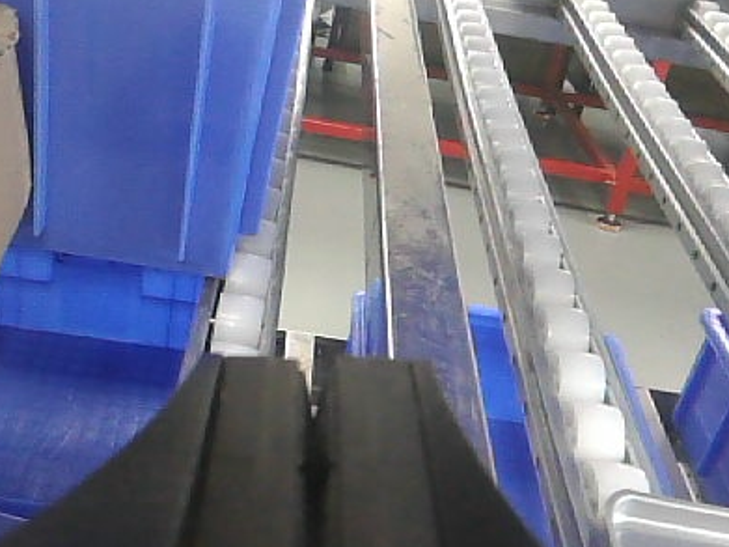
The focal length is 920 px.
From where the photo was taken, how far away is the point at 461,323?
0.429 m

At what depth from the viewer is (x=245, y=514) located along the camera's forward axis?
8.7 cm

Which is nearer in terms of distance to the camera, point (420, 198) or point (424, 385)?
point (424, 385)

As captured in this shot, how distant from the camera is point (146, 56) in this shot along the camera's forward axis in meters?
0.361

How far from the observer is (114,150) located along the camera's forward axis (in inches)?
15.62

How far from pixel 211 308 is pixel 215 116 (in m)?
0.101

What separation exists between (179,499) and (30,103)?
332 mm

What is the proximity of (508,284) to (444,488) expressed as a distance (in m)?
0.457

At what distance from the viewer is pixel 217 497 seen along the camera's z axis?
0.088m

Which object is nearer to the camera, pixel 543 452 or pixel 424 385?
pixel 424 385

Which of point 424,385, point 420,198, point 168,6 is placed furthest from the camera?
point 420,198

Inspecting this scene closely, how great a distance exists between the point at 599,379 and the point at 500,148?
0.258 m

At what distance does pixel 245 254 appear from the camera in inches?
18.39

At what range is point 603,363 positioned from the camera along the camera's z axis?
0.468m

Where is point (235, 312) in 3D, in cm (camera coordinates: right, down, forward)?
(-6.2, 1.9, 43.9)

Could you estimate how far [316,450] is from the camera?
98 millimetres

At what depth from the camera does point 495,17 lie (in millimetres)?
1065

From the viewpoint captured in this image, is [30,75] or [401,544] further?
[30,75]

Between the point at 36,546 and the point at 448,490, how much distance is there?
0.039 meters

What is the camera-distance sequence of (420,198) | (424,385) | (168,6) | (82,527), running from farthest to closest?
1. (420,198)
2. (168,6)
3. (424,385)
4. (82,527)

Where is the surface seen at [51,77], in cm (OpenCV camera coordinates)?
(-12.9, -8.0, 36.7)

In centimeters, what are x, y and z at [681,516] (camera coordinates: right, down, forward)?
(11.7, 9.0, 36.2)
